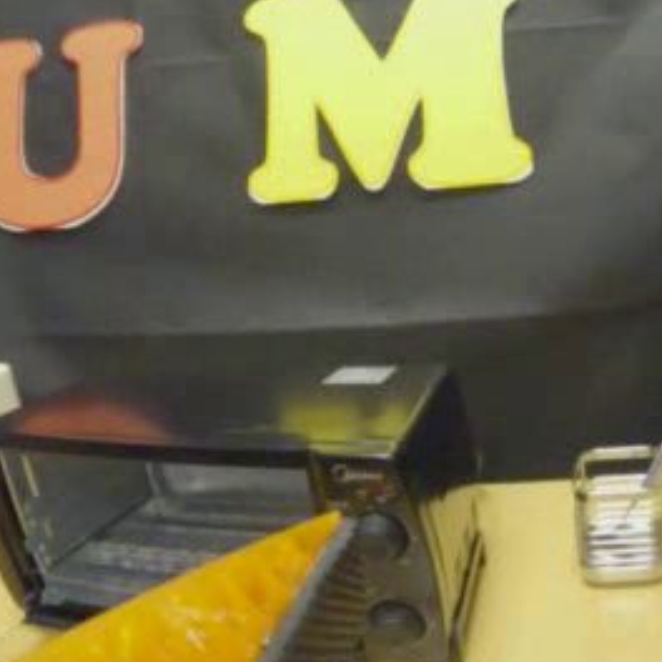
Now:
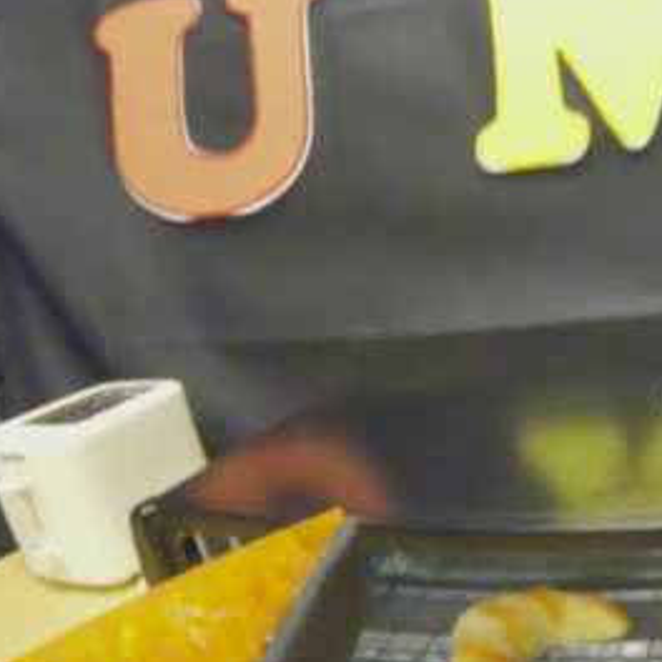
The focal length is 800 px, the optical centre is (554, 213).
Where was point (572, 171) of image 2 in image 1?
[324, 207]
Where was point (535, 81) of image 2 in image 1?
[297, 132]
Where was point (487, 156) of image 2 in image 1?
[257, 192]
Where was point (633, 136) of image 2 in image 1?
[372, 181]
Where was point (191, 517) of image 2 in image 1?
out of view
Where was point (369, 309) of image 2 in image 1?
[159, 313]
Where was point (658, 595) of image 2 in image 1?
hidden
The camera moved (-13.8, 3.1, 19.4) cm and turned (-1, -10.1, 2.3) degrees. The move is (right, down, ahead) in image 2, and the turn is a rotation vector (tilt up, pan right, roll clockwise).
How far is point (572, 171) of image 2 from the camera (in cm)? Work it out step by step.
In image 1: (324, 207)
Lens distortion: too large to triangulate
Depth ≈ 79.6 cm
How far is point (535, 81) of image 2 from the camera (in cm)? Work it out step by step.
In image 1: (297, 132)
Lens distortion: too large to triangulate
Depth ≈ 80.9 cm
